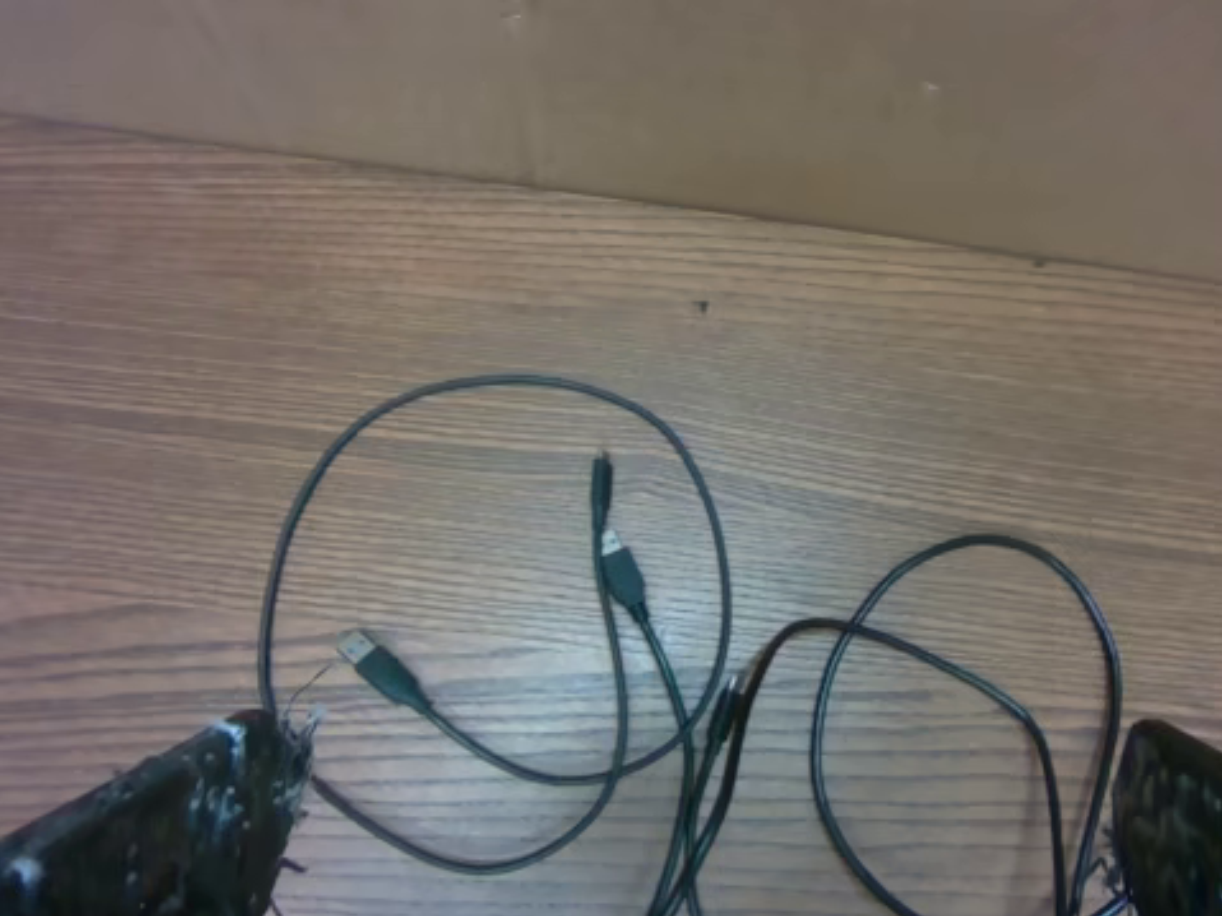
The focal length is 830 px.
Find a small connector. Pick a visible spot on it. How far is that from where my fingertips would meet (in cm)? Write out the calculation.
Where the fingertips would meet: at (715, 759), depth ≈ 9.5 cm
Small connector: at (381, 667), depth ≈ 37.8 cm
Ahead = object depth - fingertip depth = 37.8 - 9.5 = 28.3 cm
Right of the fingertips ≈ -15.4 cm
Down from the fingertips ≈ 6.2 cm
Straight-line distance = sqrt(ahead^2 + right^2 + down^2) = sqrt(28.3^2 + (-15.4)^2 + 6.2^2) = 32.8 cm
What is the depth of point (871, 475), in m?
0.434
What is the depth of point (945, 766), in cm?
38.7
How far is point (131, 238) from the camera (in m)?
0.445
